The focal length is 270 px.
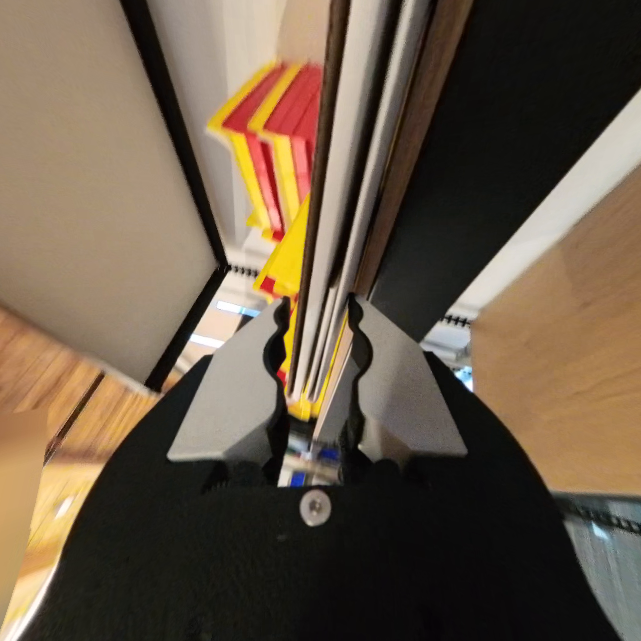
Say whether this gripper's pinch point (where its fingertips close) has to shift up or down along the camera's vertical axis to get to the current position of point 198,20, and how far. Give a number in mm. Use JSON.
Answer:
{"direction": "up", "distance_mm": 622}

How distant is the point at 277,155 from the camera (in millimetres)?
457

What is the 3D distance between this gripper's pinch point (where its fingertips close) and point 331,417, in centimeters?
35.5

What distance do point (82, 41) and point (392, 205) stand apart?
755mm

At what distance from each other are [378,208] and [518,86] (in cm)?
6.0

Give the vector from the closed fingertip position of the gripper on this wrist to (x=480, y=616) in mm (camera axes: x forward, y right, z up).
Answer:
(-115, 25, -56)

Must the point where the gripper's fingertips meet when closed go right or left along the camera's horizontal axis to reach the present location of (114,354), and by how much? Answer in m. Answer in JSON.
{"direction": "left", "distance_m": 0.570}

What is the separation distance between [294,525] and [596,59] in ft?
0.460

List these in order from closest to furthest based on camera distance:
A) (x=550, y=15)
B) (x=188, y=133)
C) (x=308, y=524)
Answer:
(x=308, y=524) < (x=550, y=15) < (x=188, y=133)

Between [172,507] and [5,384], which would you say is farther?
[5,384]

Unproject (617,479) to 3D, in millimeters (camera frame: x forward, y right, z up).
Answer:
(463, 512, -273)

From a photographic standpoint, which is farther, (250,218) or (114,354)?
(114,354)

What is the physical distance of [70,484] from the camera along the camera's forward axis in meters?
2.761

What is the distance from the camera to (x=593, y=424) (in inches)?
20.67

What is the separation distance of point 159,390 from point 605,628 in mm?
1065

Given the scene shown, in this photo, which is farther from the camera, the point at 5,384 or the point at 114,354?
the point at 5,384

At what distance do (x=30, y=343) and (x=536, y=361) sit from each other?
313.4 cm

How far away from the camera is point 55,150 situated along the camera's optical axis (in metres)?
0.493

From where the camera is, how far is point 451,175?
111 millimetres

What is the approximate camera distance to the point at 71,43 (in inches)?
18.86

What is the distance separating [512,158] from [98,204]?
0.779 m

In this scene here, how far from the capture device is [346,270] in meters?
0.124

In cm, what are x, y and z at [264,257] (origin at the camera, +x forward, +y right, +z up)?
(118.7, -24.5, 27.9)

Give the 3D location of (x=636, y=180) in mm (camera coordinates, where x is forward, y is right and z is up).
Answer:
(571, 671, 298)

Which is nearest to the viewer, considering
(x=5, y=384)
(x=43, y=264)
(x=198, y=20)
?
(x=43, y=264)

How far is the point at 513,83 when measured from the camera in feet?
0.276

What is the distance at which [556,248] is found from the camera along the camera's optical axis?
0.753 m
